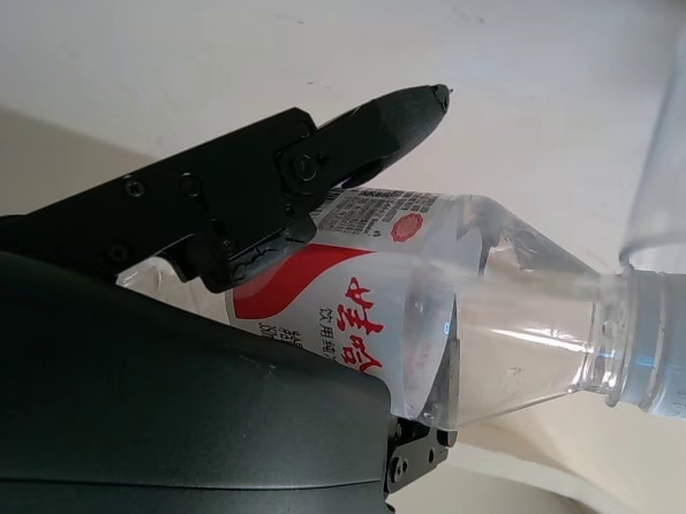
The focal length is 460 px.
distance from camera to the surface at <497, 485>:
50.8 centimetres.
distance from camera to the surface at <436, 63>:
26.0 centimetres.
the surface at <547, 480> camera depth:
44.9 centimetres.
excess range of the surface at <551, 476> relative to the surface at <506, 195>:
13.9 centimetres.
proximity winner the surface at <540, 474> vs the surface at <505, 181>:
The surface at <505, 181>.
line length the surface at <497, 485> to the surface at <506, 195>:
37.1 centimetres.
